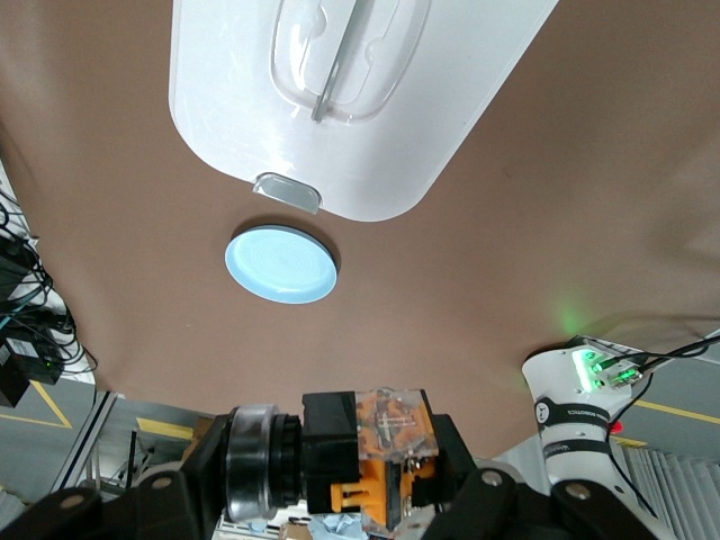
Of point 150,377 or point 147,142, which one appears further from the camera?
point 150,377

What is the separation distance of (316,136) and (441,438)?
0.987 feet

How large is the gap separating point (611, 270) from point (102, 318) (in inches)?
39.72

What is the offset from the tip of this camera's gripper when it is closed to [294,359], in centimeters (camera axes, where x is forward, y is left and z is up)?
(84.6, 14.8, -14.4)

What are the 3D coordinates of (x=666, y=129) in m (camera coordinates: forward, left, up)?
(0.497, -0.351, 0.164)

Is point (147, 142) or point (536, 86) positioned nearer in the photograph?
point (536, 86)

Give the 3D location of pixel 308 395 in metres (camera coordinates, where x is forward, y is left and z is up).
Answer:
(0.150, 0.019, -0.043)

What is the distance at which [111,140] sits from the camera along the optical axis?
1.910ft

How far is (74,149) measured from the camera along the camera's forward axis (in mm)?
600

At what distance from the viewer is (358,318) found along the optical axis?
85.2 centimetres

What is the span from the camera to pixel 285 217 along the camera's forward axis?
0.663 m

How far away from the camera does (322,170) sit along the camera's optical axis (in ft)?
1.313

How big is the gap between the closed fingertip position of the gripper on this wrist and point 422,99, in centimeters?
27.0

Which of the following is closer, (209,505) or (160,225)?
(209,505)

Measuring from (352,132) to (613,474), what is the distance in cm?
71.0

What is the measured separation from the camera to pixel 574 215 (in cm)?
60.5

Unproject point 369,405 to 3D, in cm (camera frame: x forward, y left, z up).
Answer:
(14.4, -0.2, -4.4)

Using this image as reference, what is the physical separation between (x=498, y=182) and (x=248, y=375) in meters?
0.797

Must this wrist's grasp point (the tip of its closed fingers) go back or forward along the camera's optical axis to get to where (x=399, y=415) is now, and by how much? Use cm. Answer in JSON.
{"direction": "back", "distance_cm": 2.4}

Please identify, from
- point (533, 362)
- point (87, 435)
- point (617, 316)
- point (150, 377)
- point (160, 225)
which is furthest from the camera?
point (87, 435)

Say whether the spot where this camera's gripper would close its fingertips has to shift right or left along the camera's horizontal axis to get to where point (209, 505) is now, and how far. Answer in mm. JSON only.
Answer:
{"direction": "left", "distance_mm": 33}

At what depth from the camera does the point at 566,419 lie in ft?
2.559

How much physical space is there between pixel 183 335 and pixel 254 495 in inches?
36.69

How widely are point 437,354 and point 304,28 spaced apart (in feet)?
2.430

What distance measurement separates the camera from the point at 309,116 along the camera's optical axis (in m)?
0.361

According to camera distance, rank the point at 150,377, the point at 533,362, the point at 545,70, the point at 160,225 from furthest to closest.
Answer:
1. the point at 150,377
2. the point at 533,362
3. the point at 160,225
4. the point at 545,70

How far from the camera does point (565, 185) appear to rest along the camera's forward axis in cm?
56.9
